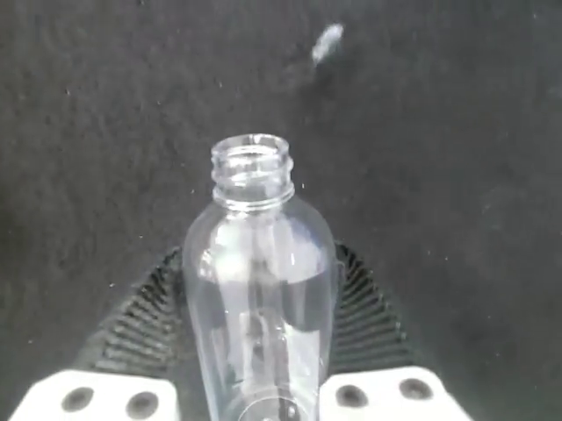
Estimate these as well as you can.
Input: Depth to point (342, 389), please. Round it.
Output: Around 8 centimeters.
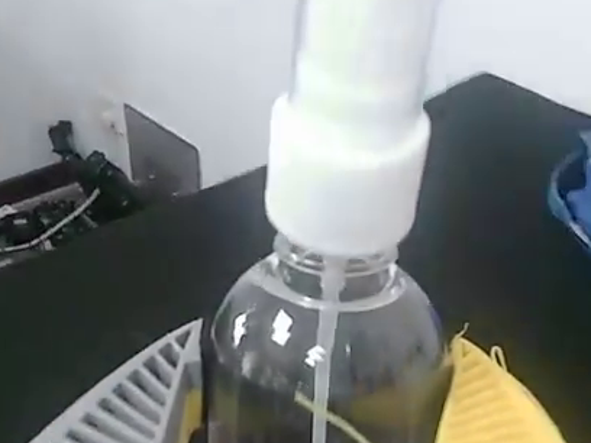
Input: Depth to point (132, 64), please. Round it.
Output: Around 123 centimeters.
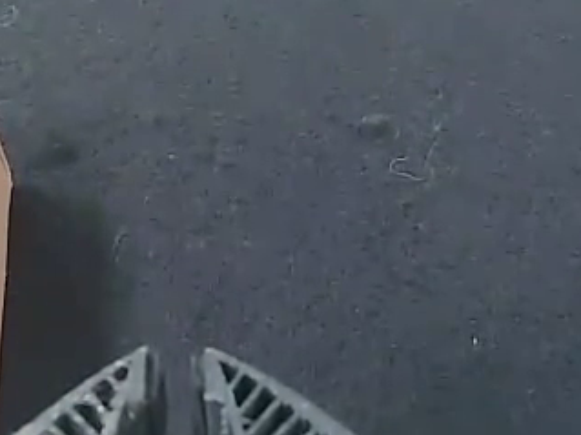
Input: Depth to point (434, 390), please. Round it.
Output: Around 21 centimeters.
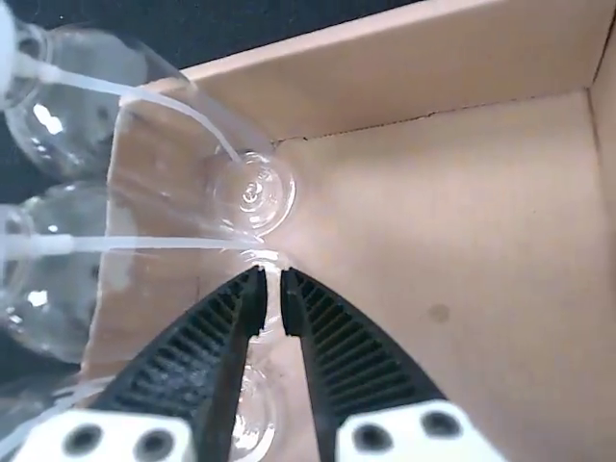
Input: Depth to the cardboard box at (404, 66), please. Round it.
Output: Around 12 centimeters.
